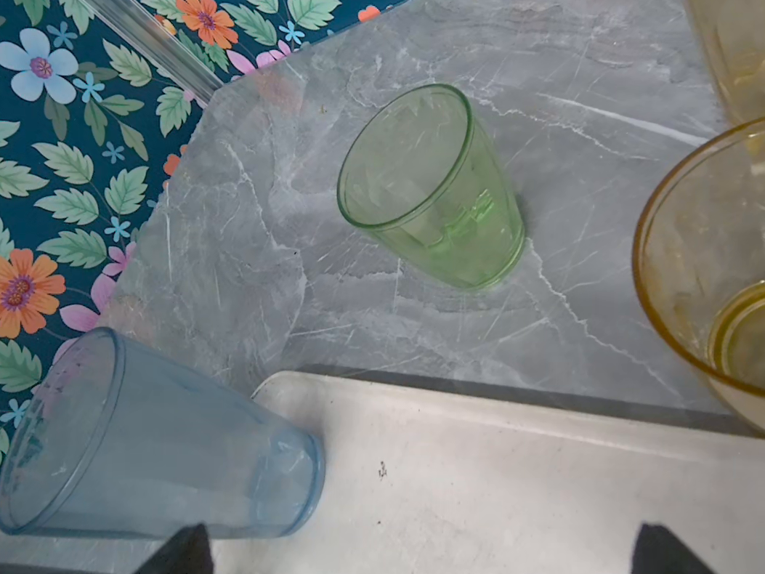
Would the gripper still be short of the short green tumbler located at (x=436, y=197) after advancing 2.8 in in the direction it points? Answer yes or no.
yes
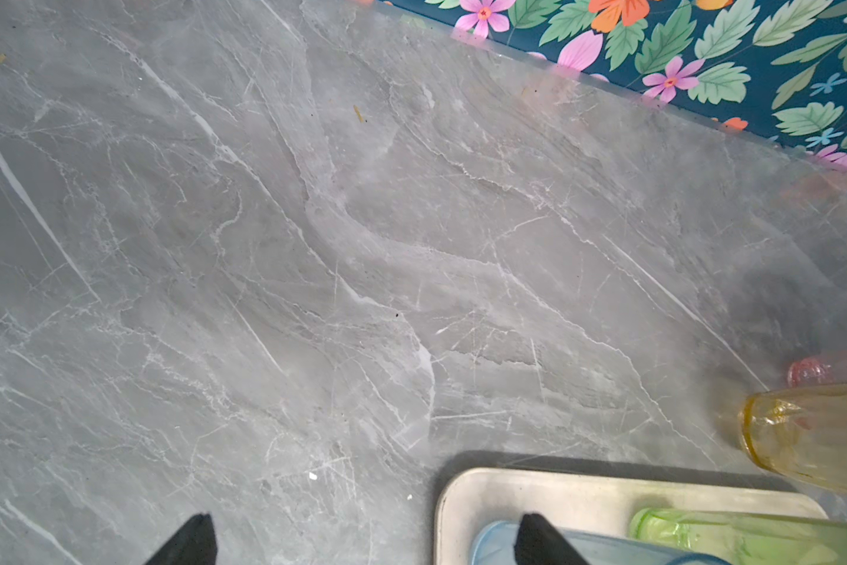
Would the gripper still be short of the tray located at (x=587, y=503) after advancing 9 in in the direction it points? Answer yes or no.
no
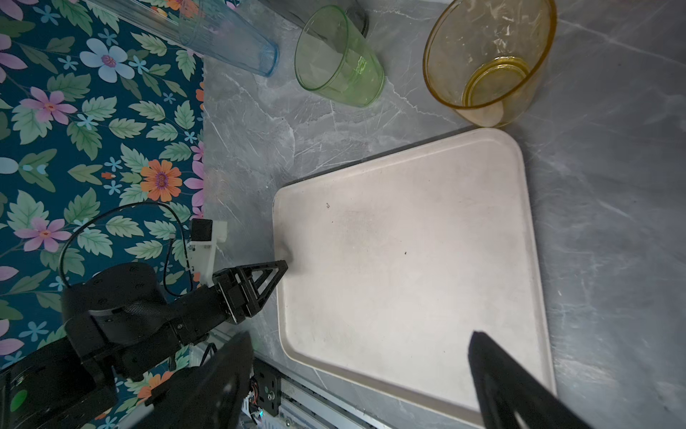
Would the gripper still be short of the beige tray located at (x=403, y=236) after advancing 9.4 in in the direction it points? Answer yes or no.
no
